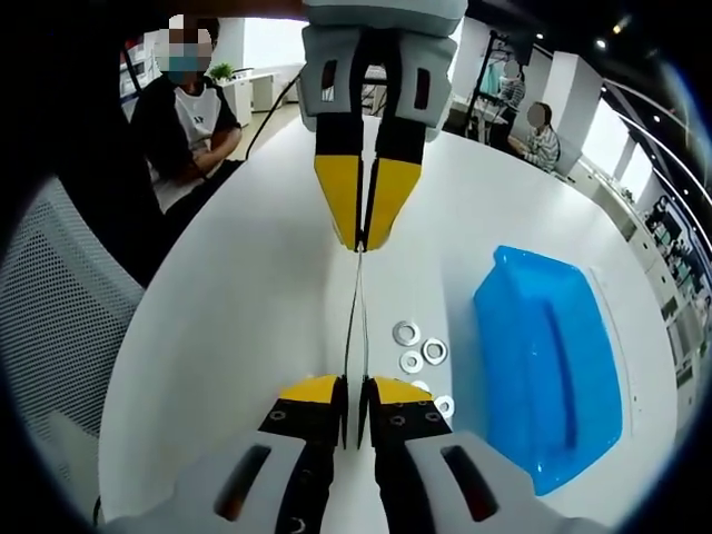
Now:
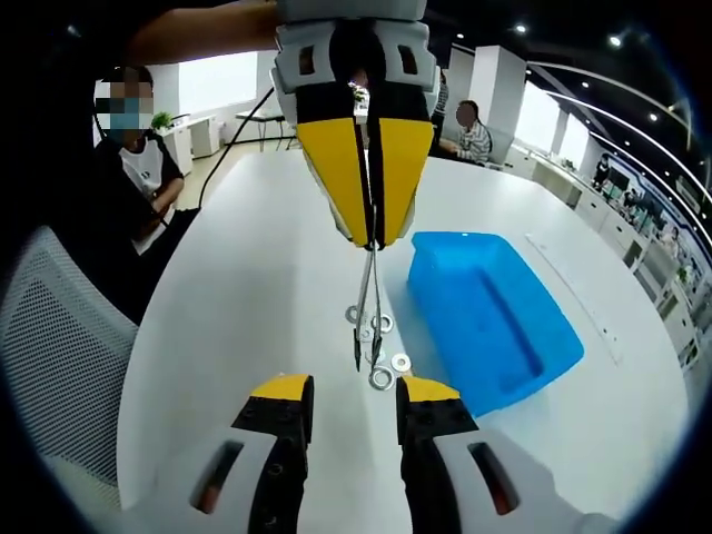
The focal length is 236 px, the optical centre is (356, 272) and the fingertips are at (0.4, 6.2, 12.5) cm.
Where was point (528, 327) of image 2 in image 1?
[578, 384]
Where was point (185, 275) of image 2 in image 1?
[207, 239]
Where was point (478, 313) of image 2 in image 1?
[540, 355]
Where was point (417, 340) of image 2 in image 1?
[469, 379]
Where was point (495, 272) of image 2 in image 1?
[564, 310]
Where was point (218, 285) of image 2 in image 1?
[243, 258]
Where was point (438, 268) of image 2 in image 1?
[515, 293]
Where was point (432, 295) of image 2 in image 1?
[499, 323]
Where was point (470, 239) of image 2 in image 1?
[550, 266]
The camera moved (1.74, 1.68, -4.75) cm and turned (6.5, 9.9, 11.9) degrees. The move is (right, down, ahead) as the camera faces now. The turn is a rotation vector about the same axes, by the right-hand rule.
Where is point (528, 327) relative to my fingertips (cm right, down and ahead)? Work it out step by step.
In image 1: (578, 384)
Lens distortion: too large to triangulate
Depth by eye ~ 18.8 cm
Right of the camera ~ 17.5 cm
Down from the camera ~ 5.6 cm
From the fingertips = (right, down, depth) - fingertips = (17.5, 5.6, 18.8) - (0.4, 6.2, 12.5) = (17.1, -0.6, 6.3) cm
Would the fingertips close on that exact spot? no
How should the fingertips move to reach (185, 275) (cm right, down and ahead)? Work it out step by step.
In image 1: (207, 239)
Lens distortion: too large to triangulate
Depth by eye ~ 21.5 cm
Right of the camera ~ -19.3 cm
Down from the camera ~ 0.4 cm
From the fingertips = (right, down, depth) - fingertips = (-19.3, 0.4, 21.5) - (0.4, 6.2, 12.5) = (-19.7, -5.8, 9.0) cm
Would the fingertips close on that exact spot? no
